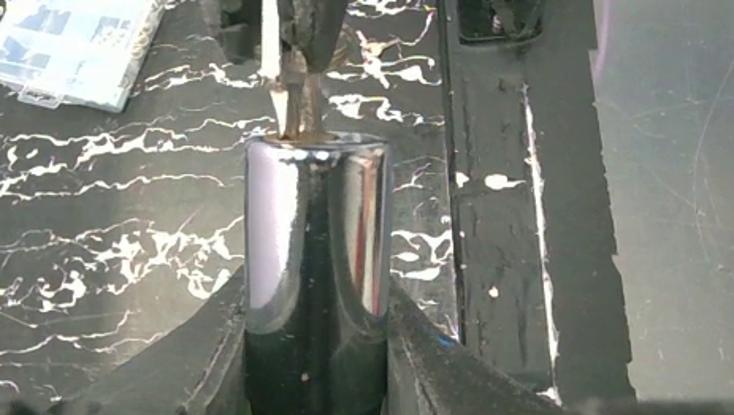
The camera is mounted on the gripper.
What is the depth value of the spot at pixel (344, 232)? 0.094 metres.
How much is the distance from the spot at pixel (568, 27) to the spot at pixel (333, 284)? 0.560 metres.
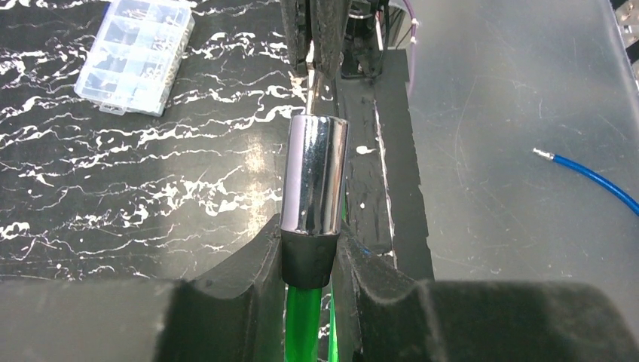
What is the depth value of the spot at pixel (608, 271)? 0.477 metres.
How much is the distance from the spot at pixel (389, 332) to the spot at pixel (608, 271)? 0.610 metres.
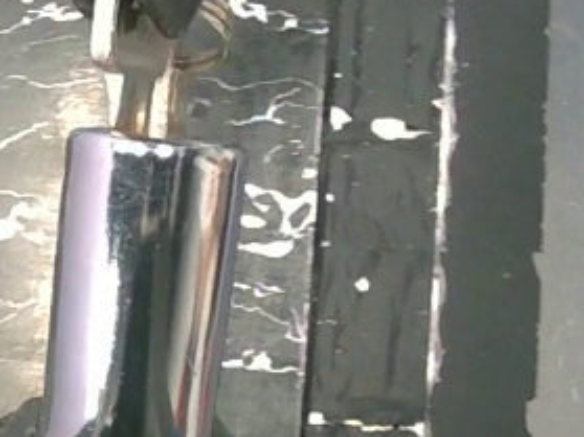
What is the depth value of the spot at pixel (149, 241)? 0.102 metres.
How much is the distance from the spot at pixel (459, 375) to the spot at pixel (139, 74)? 0.424 metres.
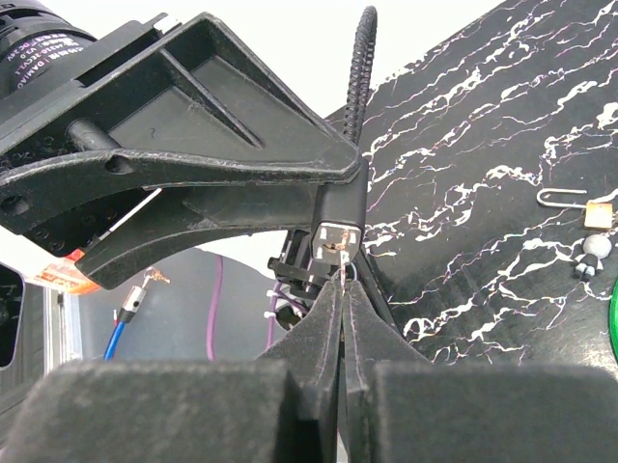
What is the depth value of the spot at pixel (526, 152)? 0.509 metres.
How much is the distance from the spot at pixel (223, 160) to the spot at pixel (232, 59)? 0.045 metres.
